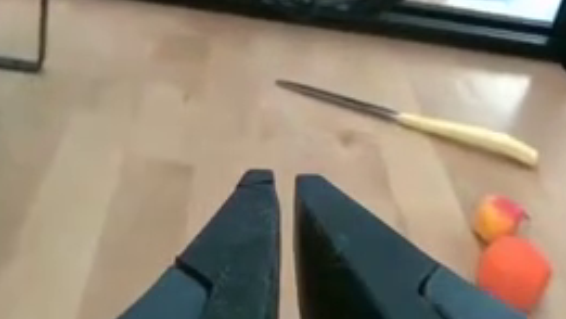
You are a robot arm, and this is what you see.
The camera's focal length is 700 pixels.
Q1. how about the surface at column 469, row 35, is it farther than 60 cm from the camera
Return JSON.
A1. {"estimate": true}

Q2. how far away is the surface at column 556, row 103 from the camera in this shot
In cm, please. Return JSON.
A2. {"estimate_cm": 68.2}

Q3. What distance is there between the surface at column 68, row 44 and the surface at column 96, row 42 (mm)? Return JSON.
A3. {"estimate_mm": 26}

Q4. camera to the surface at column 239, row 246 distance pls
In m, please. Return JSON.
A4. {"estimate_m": 0.081}

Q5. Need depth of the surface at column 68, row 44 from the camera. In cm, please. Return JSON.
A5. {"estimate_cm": 59.6}

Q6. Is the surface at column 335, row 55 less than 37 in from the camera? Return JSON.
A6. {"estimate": true}

